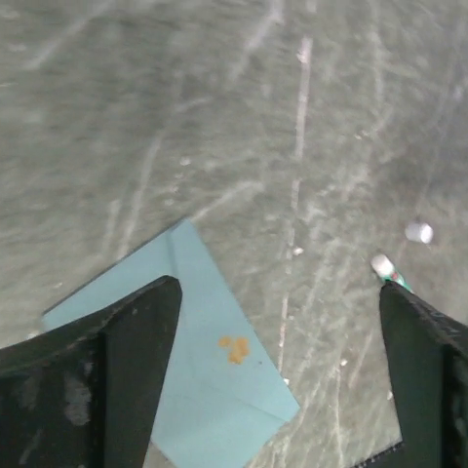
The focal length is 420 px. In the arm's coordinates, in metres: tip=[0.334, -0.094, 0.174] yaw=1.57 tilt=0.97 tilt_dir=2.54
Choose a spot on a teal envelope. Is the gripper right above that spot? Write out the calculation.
Teal envelope: pixel (226, 402)
Going straight down, the gripper lands at: (129, 234)
Gap right in the picture ≈ 0.074 m
Gap up in the picture ≈ -0.146 m
Picture right, in the arm's axes = (cos(yaw), sin(yaw)) = (cos(1.57), sin(1.57)) = (0.001, 1.000)
Picture up, in the arm's axes = (-sin(yaw), cos(yaw)) = (-1.000, 0.001)
Move = gap right · picture right + gap up · picture up = 0.074 · (0.001, 1.000) + (-0.146) · (-1.000, 0.001) = (0.146, 0.074) m
Goal = tip + move = (0.334, -0.094) + (0.146, 0.074) = (0.480, -0.020) m
Length of the move = √(0.146² + 0.074²) = 0.164 m
Lined up (within 0.02 m)? 0.164 ≥ 0.02, so no
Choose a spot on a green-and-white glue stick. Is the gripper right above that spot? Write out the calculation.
Green-and-white glue stick: pixel (381, 263)
Going straight down, the gripper lands at: (129, 234)
Gap right in the picture ≈ 0.254 m
Gap up in the picture ≈ -0.050 m
Picture right, in the arm's axes = (cos(yaw), sin(yaw)) = (cos(1.57), sin(1.57)) = (0.001, 1.000)
Picture up, in the arm's axes = (-sin(yaw), cos(yaw)) = (-1.000, 0.001)
Move = gap right · picture right + gap up · picture up = 0.254 · (0.001, 1.000) + (-0.050) · (-1.000, 0.001) = (0.050, 0.254) m
Goal = tip + move = (0.334, -0.094) + (0.050, 0.254) = (0.384, 0.160) m
Length of the move = √(0.050² + 0.254²) = 0.259 m
Lined up (within 0.02 m)? 0.259 ≥ 0.02, so no
